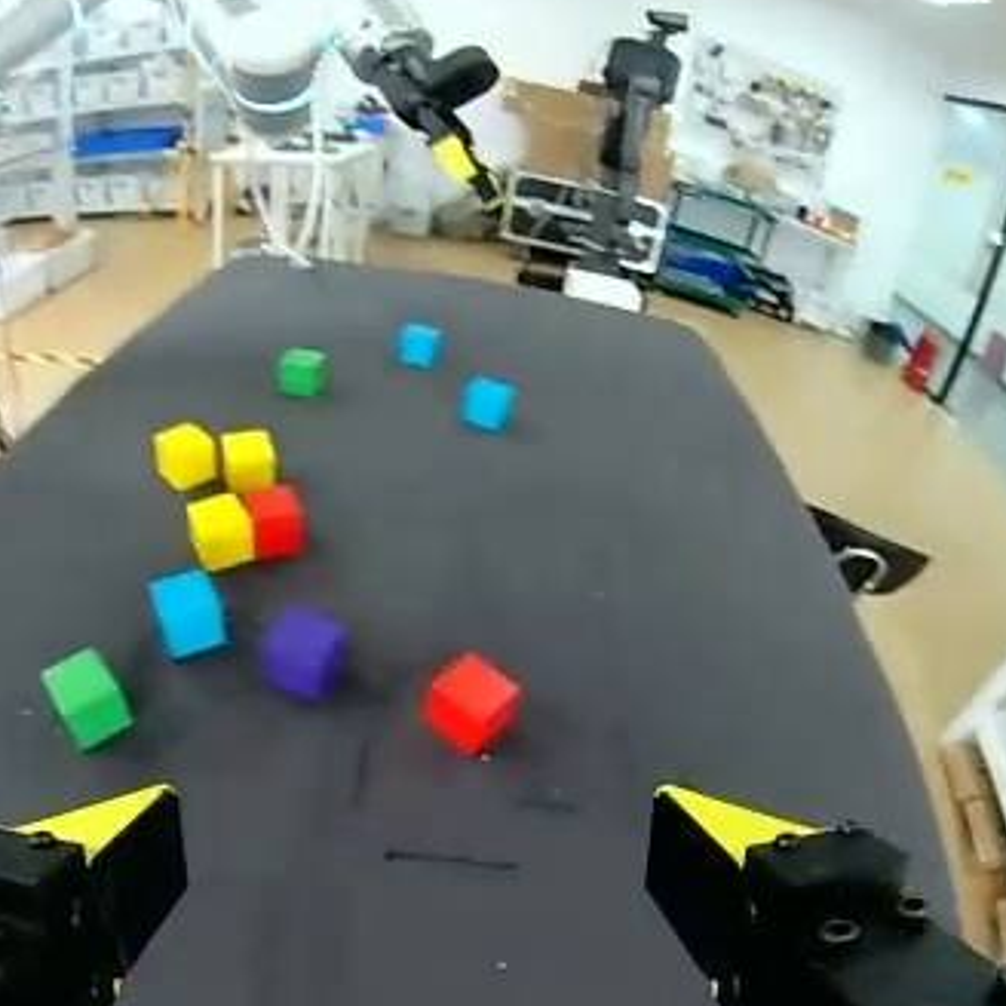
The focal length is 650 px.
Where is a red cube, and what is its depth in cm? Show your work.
Location: (473, 700)
Edges: (443, 741), (496, 670)
Span in the image = √((496 − 443)² + (741 − 670)²) = 89 px
Real span ≈ 4.2 cm
Depth = focal length × real span / span in the image = 650 × 4.2 / 89 = 30.7 cm
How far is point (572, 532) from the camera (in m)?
0.433
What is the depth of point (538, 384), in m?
0.603
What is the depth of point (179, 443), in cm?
41.1
